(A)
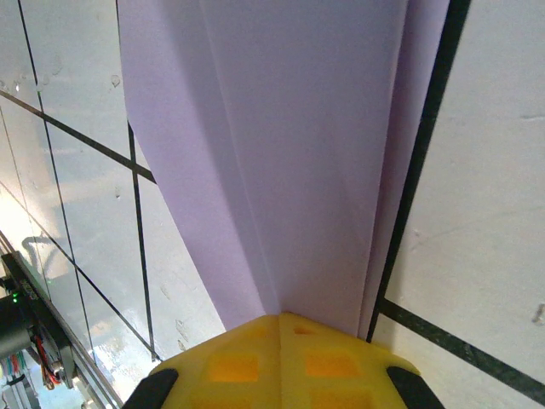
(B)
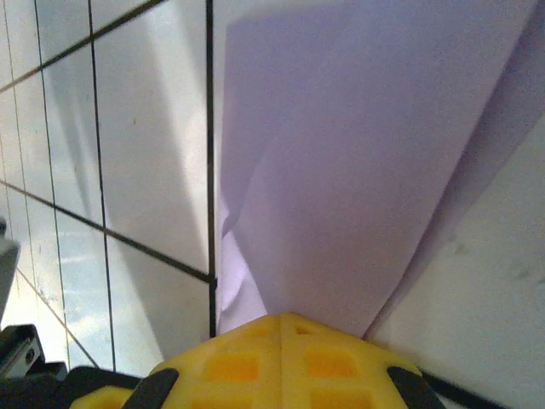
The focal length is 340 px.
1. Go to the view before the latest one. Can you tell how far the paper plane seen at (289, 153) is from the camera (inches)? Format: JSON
{"result_in": 2.9}
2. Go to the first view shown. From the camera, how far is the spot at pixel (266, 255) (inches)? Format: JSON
{"result_in": 3.5}
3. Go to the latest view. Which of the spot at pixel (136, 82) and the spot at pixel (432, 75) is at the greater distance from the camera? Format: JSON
{"result": "spot at pixel (136, 82)"}
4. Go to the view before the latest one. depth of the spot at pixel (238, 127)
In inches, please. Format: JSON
{"result_in": 3.2}
